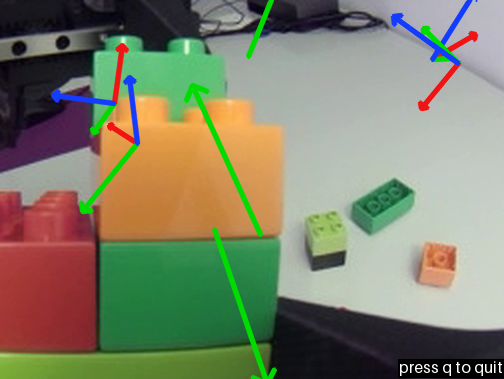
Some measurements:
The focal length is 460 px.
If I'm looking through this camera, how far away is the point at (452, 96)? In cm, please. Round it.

63

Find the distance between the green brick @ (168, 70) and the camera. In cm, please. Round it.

11

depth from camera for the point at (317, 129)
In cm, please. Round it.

60

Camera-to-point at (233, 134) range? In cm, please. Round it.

8

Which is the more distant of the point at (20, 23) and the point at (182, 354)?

point at (20, 23)

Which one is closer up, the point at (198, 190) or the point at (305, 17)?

point at (198, 190)

